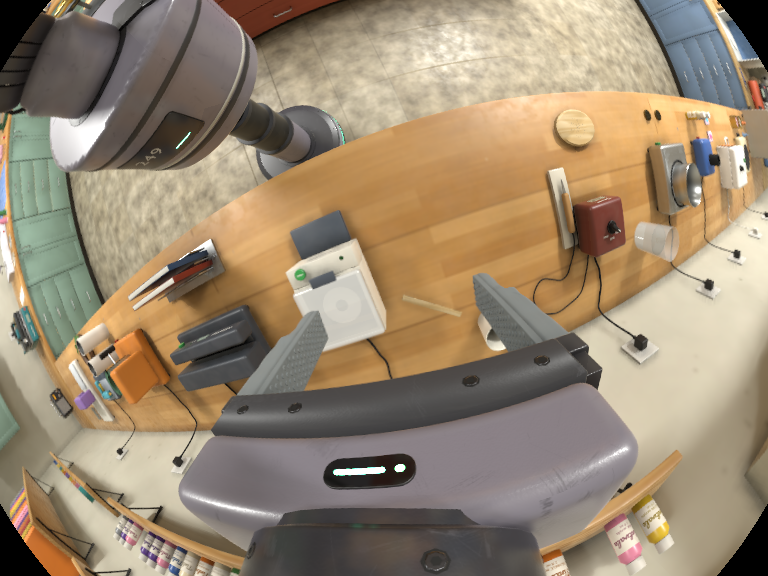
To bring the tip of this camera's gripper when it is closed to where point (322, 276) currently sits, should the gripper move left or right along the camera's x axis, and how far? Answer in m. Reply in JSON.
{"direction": "left", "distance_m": 0.120}

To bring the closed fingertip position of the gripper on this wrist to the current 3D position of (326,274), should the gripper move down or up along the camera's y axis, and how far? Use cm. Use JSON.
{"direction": "up", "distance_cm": 3.9}

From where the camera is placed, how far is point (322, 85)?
1146mm

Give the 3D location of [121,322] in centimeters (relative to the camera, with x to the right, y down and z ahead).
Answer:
(-99.8, 13.1, 64.9)

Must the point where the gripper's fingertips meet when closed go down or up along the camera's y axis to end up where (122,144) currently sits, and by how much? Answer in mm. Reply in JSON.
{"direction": "up", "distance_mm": 200}

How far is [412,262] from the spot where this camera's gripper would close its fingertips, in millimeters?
405

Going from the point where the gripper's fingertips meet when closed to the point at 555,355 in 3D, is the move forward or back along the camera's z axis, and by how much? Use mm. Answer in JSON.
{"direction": "back", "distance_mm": 124}

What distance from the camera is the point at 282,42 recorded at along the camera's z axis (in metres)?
1.025

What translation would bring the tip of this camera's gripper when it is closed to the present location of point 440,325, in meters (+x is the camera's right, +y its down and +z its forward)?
(0.128, 0.076, 0.445)

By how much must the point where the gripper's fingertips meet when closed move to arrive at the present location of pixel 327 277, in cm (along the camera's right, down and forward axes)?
(-11.1, -3.3, 28.3)

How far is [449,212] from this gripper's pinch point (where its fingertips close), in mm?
421

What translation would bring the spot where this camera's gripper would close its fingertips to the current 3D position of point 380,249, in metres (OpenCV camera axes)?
(-0.017, -0.098, 0.386)

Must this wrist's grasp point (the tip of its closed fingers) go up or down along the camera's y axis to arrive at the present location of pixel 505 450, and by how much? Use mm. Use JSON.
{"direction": "down", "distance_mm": 16}

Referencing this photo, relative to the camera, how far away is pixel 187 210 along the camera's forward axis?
4.464ft

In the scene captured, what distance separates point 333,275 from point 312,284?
0.044 metres

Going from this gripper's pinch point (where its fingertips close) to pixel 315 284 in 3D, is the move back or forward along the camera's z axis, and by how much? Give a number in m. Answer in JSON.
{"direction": "forward", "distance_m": 0.287}

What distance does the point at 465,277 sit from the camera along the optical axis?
59.0 centimetres

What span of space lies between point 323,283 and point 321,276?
14 millimetres

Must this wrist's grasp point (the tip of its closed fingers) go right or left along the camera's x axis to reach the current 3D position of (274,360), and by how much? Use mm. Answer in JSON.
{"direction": "left", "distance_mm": 65}
